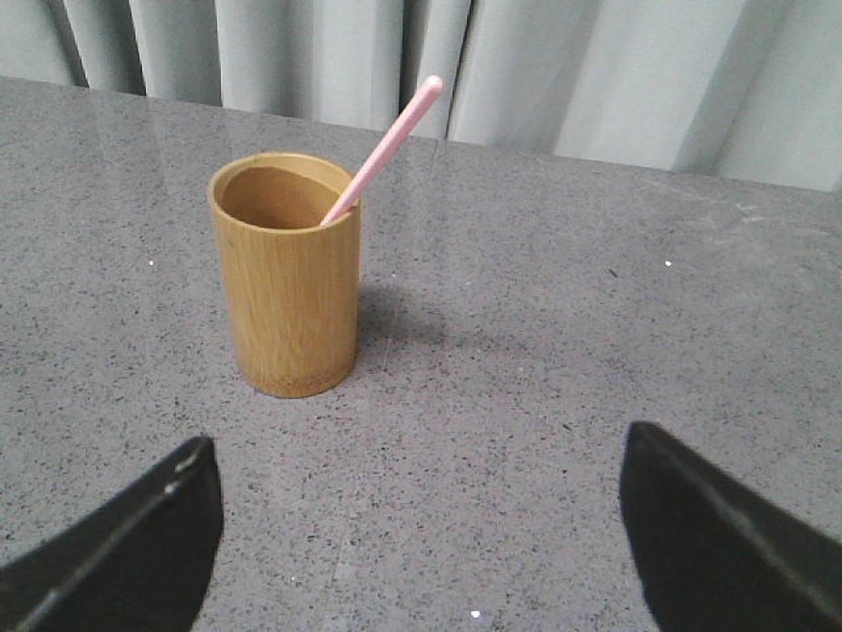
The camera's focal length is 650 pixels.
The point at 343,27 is 96 mm above the table.
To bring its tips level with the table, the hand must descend 221 mm.
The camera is 322 mm above the table.
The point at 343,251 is 110 mm above the table.
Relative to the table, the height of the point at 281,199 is 103 mm.
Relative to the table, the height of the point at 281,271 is 106 mm.
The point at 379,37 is 94 mm above the table.
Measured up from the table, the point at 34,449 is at 0 mm.
